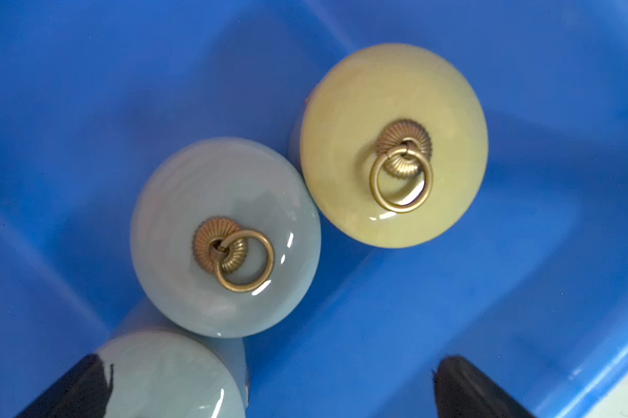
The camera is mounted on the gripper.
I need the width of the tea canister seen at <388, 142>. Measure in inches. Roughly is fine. 3 in
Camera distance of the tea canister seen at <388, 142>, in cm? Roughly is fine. 14 cm
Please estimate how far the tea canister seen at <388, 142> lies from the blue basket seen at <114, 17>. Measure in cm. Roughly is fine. 19 cm
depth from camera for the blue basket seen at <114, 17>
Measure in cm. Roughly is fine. 23 cm
